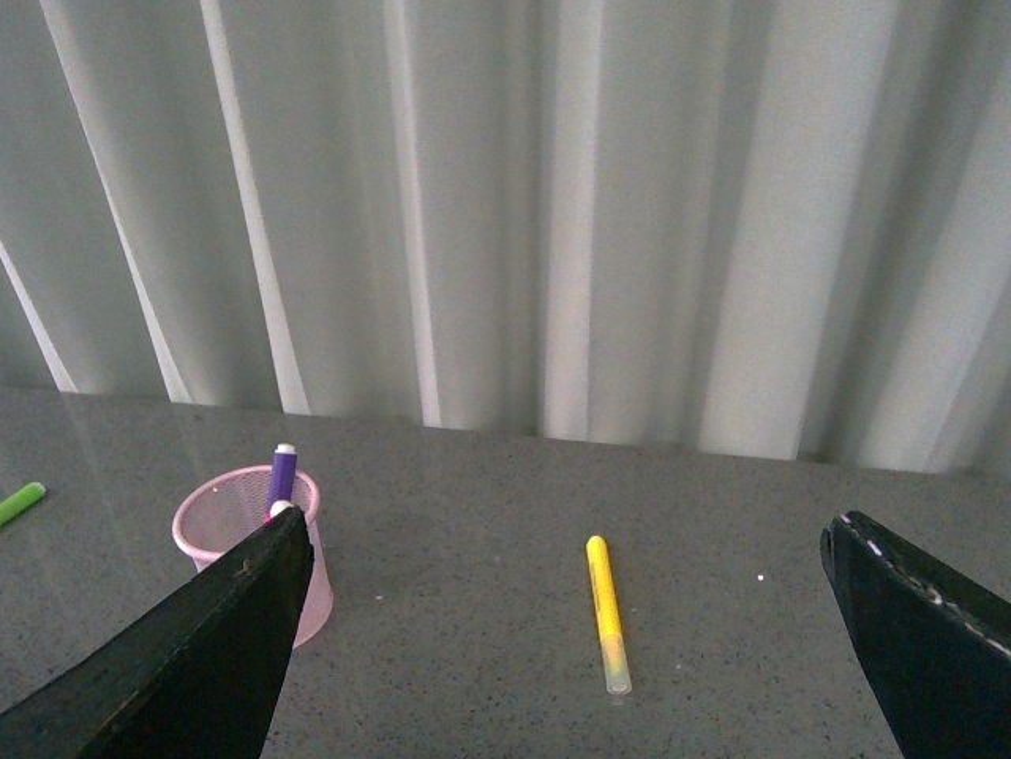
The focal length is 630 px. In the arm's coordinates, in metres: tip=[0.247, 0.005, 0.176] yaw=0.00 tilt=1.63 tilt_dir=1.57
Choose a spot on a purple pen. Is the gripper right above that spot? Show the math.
Purple pen: pixel (281, 475)
Spot straight below the gripper: below the picture
Offset right in the picture ≈ -0.163 m
Offset up in the picture ≈ 0.272 m
Picture right, in the arm's axes = (cos(yaw), sin(yaw)) = (cos(0.00), sin(0.00)) = (1.000, 0.000)
Picture up, in the arm's axes = (-sin(yaw), cos(yaw)) = (0.000, 1.000)
Move = offset right * picture right + offset up * picture up = -0.163 * (1.000, 0.000) + 0.272 * (0.000, 1.000) = (-0.163, 0.272) m
Target = tip + move = (0.247, 0.005) + (-0.163, 0.272) = (0.084, 0.277) m
Distance to move = sqrt((-0.163)^2 + 0.272^2) = 0.317 m
Lined up (within 0.02 m)? 0.317 >= 0.02, so no
